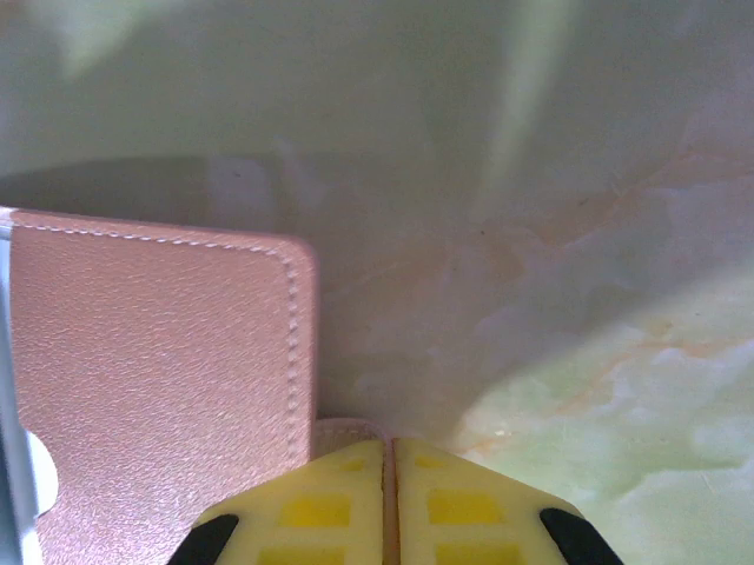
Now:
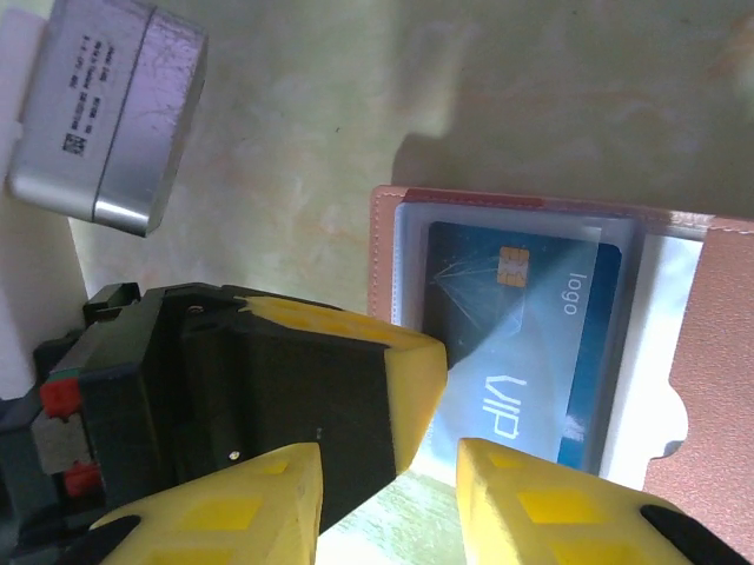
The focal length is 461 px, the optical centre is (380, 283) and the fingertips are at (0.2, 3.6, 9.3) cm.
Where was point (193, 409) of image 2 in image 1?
out of view
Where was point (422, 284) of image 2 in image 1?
out of view
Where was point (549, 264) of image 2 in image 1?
out of view
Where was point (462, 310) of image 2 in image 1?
out of view
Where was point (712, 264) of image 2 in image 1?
[23, 269]
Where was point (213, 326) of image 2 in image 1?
out of view
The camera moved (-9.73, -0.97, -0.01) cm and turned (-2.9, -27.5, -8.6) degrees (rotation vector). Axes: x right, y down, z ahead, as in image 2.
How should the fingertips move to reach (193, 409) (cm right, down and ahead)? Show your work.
Same point in image 1: out of view, so can't triangulate
Estimated depth: about 10.1 cm
Right of the camera = (x - centre x) * depth / focal length = (193 - 380) * 10.1 / 461 = -4.1 cm
Down from the camera = (y - centre y) * depth / focal length = (409 - 283) * 10.1 / 461 = 2.8 cm
Offset = (right, down, depth) - fingertips = (-4.1, 2.8, 10.1) - (0.2, 3.6, 9.3) = (-4.3, -0.8, 0.8) cm
Is that point where the fingertips would close? maybe
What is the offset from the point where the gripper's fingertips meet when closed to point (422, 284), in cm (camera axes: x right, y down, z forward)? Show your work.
Same point in image 1: out of view, so can't triangulate
Estimated depth: about 15.0 cm
Right of the camera = (x - centre x) * depth / focal length = (422 - 380) * 15.0 / 461 = 1.4 cm
Down from the camera = (y - centre y) * depth / focal length = (284 - 283) * 15.0 / 461 = 0.0 cm
Offset = (right, down, depth) - fingertips = (1.4, 0.0, 15.0) - (0.2, 3.6, 9.3) = (1.2, -3.6, 5.7) cm
Is that point where the fingertips would close? no
